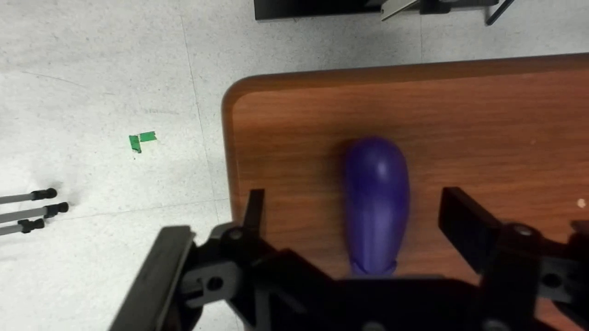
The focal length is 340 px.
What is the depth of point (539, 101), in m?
0.17
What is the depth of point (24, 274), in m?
1.04
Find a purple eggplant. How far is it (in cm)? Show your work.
Location: (377, 174)
Edges: (346, 206), (408, 206)
Apparent span = 408 − 346 = 62 px
True span ≈ 3.1 cm
Distance = focal length × true span / apparent span = 340 × 3.1 / 62 = 17.0 cm
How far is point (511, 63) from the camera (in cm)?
17.3
